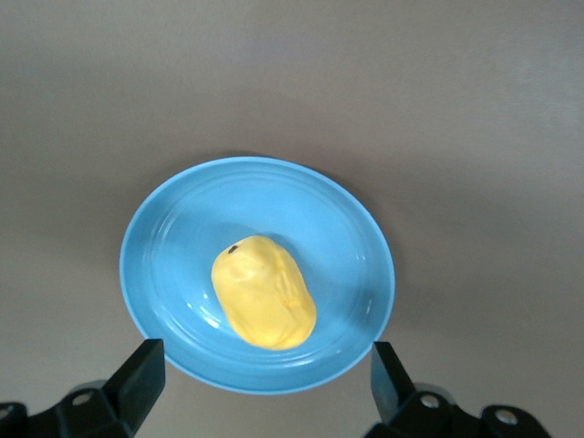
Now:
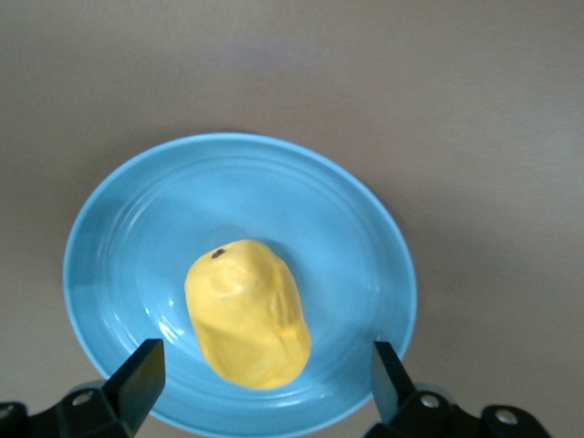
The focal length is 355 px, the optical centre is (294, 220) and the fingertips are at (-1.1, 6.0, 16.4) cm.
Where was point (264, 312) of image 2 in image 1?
[272, 289]
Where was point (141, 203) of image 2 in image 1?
[170, 216]
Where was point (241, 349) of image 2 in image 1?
[259, 320]
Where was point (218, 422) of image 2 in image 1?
[253, 381]
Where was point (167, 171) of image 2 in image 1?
[186, 191]
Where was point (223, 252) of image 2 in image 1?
[236, 247]
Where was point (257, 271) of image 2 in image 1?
[263, 259]
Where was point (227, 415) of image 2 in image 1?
[260, 375]
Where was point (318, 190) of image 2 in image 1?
[306, 189]
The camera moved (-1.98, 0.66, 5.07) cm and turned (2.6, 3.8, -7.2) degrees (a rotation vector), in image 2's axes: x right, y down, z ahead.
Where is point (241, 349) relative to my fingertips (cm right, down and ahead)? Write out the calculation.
Same point in image 1: (259, 320)
Lens distortion: small
Corrected for the turn = (259, 320) rotated by (-2.6, -3.8, 7.2) degrees = (221, 332)
Disparity in x = 221 − 241 = -20 px
Pixels from centre = 221 − 294 = -73 px
Depth = (focal length × move right − pixels from centre × move ahead) / disparity = (355 × (-1.98) − (-73) × 5.07) / (-20) = (-702.9 − (-370.11)) / (-20) = -332.79 / (-20) = 16.6 cm
Right of the camera = (x − centre x) × depth / focal length = (241 − 294) × 16.6 / 355 = -2.5 cm
Down from the camera = (y − centre y) × depth / focal length = (349 − 220) × 16.6 / 355 = 6.0 cm
From the fingertips = (right, down, depth) − fingertips = (-2.5, 6.0, 16.6) − (-1.1, 6.0, 16.4) = (-1.4, 0.0, 0.2) cm
Between the fingers? yes
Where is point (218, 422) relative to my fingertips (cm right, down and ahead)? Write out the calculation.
Same point in image 1: (253, 381)
Lens distortion: small
Corrected for the turn = (253, 381) rotated by (-2.6, -3.8, 7.2) degrees = (206, 395)
Disparity in y = 395 − 422 = -27 px
Pixels from centre = 395 − 220 = 175 px
Depth = (focal length × move down − pixels from centre × move ahead) / disparity = (355 × 0.66 − 175 × 5.07) / (-27) = (234.3 − 887.25) / (-27) = -652.95 / (-27) = 24.2 cm
Right of the camera = (x − centre x) × depth / focal length = (218 − 294) × 24.2 / 355 = -5.2 cm
Down from the camera = (y − centre y) × depth / focal length = (422 − 220) × 24.2 / 355 = 13.8 cm
From the fingertips = (right, down, depth) − fingertips = (-5.2, 13.8, 24.2) − (-1.1, 6.0, 16.4) = (-4.1, 7.8, 7.8) cm
Between the fingers? no
